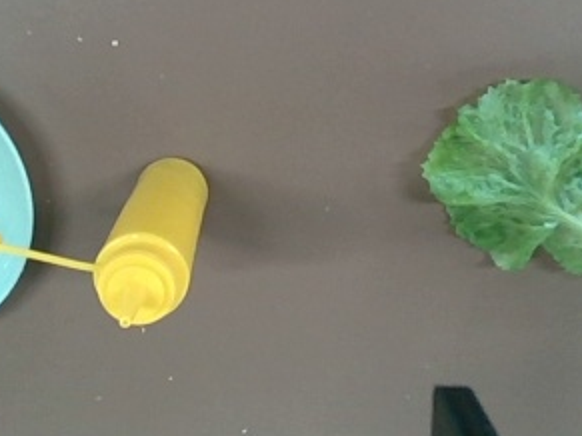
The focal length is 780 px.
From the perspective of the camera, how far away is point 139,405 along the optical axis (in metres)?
0.575

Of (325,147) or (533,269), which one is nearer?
(325,147)

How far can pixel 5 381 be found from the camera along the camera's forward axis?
1.861 feet

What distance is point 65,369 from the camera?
22.21 inches

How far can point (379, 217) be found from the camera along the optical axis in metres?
0.528

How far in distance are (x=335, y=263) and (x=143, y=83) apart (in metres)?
0.178

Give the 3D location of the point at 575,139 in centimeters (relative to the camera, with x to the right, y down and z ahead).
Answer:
(17.9, -5.1, 49.1)

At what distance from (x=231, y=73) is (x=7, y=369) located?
27.0 centimetres

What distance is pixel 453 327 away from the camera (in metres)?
0.557

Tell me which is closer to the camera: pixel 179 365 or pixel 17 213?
pixel 17 213

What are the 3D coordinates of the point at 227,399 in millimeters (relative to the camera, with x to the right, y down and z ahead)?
(-47, 128, 574)

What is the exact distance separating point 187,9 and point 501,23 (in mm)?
199

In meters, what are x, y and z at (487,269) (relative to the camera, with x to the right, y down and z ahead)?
(0.133, 0.033, 0.542)

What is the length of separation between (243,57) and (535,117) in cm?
18.9

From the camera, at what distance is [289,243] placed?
533 mm

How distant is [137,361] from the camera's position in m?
0.563

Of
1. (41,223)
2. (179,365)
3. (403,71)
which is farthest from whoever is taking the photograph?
(179,365)

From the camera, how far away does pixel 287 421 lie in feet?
1.907

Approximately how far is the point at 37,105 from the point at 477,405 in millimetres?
419

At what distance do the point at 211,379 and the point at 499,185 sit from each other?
0.243 m

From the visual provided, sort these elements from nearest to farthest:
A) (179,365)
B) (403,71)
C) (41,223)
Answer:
(403,71), (41,223), (179,365)

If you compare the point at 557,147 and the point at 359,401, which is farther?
the point at 359,401

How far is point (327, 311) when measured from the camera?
551 mm
